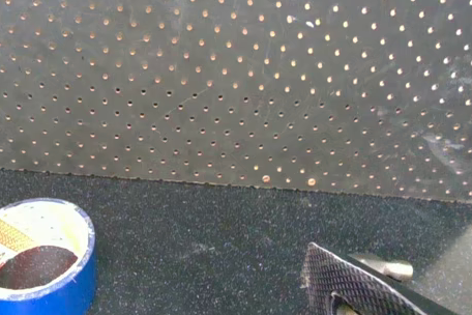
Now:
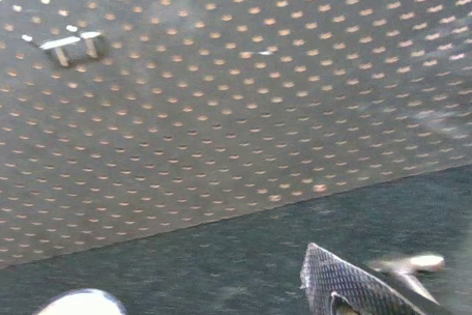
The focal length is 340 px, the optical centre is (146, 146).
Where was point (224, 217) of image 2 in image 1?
[209, 181]
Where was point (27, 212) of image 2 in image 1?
[13, 115]
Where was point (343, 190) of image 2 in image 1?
[330, 190]
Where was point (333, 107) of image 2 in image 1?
[354, 103]
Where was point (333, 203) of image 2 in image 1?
[318, 199]
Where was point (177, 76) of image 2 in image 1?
[214, 18]
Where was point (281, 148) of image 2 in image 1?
[288, 129]
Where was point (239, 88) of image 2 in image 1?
[271, 52]
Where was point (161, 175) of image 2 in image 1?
[163, 118]
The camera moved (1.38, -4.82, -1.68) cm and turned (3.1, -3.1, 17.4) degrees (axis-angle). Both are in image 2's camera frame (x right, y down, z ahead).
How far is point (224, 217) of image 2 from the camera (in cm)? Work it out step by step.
In image 1: (209, 181)
Lens distortion: small
With the camera's turn undone = (209, 181) rotated by (-3.1, 3.1, -17.4) degrees = (239, 176)
Shift in y = 176 − 217 = -41 px
Pixels from centre = 176 − 146 = 30 px
Depth = (focal length × move down − pixels from centre × move ahead) ÷ shift = (340 × (-4.82) − 30 × (-1.68)) ÷ (-41) = (-1638.8 − (-50.4)) ÷ (-41) = -1588.4 ÷ (-41) = 38.7 cm
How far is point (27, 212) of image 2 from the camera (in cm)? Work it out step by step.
In image 1: (13, 115)
Lens distortion: small
With the camera's turn undone = (13, 115) rotated by (-3.1, 3.1, -17.4) degrees = (33, 171)
Shift in y = 171 − 212 = -41 px
Pixels from centre = 171 − 146 = 25 px
Depth = (focal length × move down − pixels from centre × move ahead) ÷ shift = (340 × (-4.82) − 25 × (-1.68)) ÷ (-41) = (-1638.8 − (-42)) ÷ (-41) = -1596.8 ÷ (-41) = 38.9 cm
